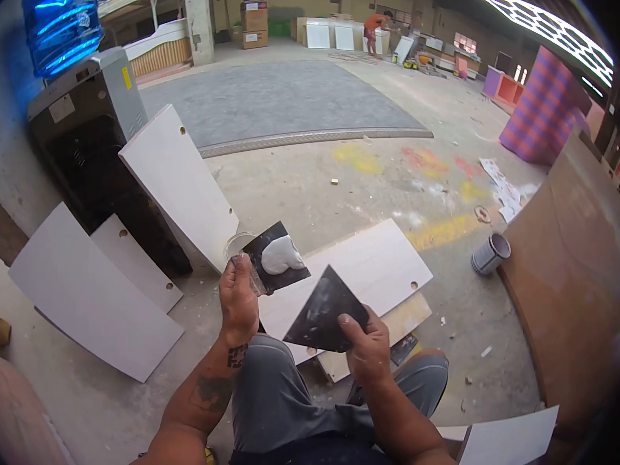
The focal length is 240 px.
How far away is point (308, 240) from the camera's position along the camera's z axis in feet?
3.208

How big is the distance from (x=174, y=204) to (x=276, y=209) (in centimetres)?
61.5

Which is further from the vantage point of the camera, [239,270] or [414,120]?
[414,120]

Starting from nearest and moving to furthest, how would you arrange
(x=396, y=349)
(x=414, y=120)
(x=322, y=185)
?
(x=396, y=349) < (x=322, y=185) < (x=414, y=120)

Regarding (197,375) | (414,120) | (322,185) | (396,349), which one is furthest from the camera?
(414,120)

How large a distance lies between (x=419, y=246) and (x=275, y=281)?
3.286ft

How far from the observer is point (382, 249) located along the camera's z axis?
0.896 metres

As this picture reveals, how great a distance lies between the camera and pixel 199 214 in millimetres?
826

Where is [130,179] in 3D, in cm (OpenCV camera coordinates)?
(-55.4, -16.6, 57.0)

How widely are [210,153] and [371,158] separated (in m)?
1.132

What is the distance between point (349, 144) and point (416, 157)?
54.0 centimetres

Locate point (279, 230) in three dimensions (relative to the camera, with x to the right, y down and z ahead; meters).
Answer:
(-0.047, -0.002, 0.368)

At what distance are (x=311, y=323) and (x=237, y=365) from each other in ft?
0.452

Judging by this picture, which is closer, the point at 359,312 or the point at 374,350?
the point at 374,350

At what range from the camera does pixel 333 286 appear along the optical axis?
346 mm

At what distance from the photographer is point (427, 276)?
88.1 cm

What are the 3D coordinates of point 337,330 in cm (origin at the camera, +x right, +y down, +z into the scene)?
(4.4, 15.0, 34.5)

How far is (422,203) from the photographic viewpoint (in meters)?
1.351

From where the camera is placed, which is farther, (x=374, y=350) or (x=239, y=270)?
(x=239, y=270)

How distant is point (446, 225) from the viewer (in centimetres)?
124.9

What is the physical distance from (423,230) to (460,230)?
0.909 ft

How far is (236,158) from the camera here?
1.492 meters

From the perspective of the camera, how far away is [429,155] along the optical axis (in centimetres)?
169.6
